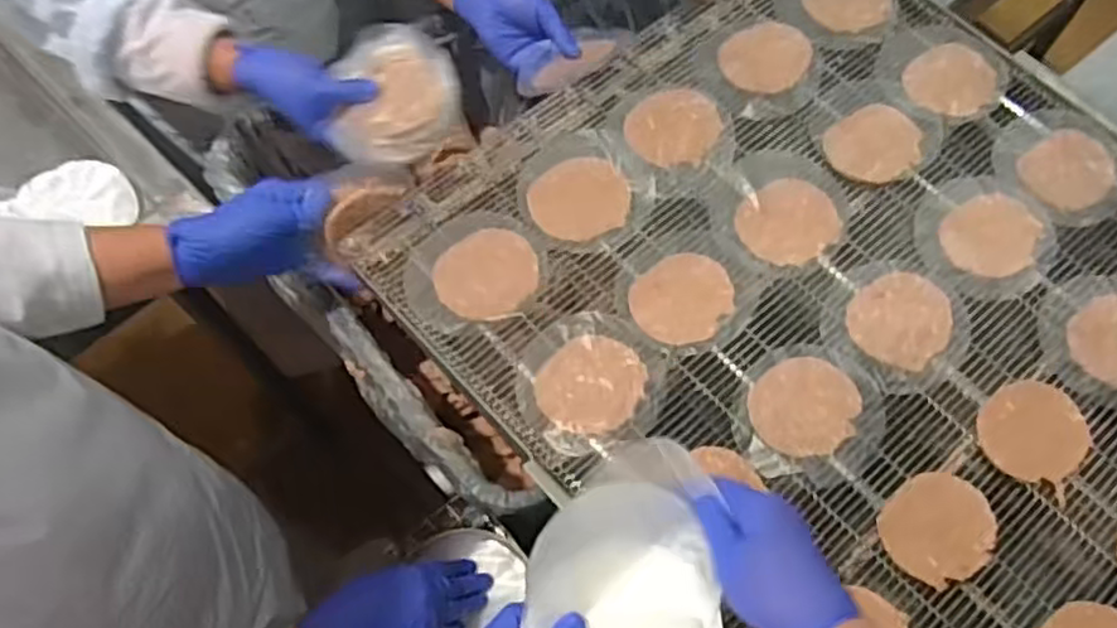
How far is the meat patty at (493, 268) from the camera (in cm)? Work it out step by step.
Endpoints: (430, 275), (541, 275)
Real size ~ 9.5 cm
Apparent size = 541 - 430 = 111 px
Focal length ~ 820 px
Distance = focal length * real size / apparent size = 820 * 9.5 / 111 = 70.2 cm
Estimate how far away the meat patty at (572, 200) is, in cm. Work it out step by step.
Endpoints: (525, 199), (631, 199)
Real size ~ 9.3 cm
Apparent size = 631 - 525 = 106 px
Distance = focal length * real size / apparent size = 820 * 9.3 / 106 = 71.9 cm
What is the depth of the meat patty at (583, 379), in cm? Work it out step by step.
Endpoints: (532, 383), (647, 383)
Real size ~ 9.4 cm
Apparent size = 647 - 532 = 115 px
Distance = focal length * real size / apparent size = 820 * 9.4 / 115 = 67.0 cm
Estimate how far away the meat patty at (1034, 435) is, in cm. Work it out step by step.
Endpoints: (981, 405), (1085, 462)
Real size ~ 9.5 cm
Apparent size = sqrt((1085 - 981)**2 + (462 - 405)**2) = 119 px
Distance = focal length * real size / apparent size = 820 * 9.5 / 119 = 65.5 cm
